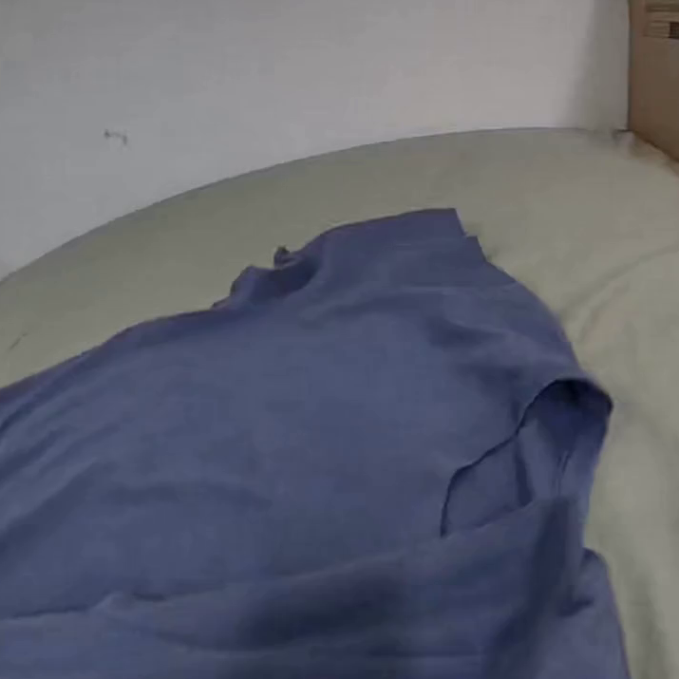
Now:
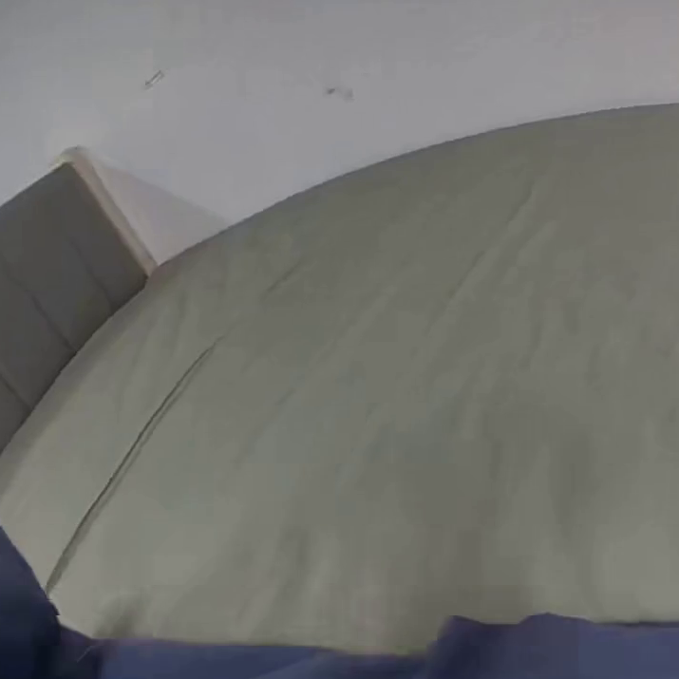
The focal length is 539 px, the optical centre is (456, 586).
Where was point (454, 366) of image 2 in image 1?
[92, 437]
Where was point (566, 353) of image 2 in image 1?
[173, 418]
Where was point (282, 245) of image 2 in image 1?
[37, 300]
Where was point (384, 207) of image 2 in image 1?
[123, 260]
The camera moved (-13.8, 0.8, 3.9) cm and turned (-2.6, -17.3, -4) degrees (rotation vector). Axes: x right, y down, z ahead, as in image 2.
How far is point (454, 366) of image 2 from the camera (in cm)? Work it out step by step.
In image 1: (92, 437)
Lens distortion: too large to triangulate
Depth ≈ 32.1 cm
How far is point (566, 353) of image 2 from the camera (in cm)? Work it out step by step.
In image 1: (173, 418)
Lens distortion: too large to triangulate
Depth ≈ 29.3 cm
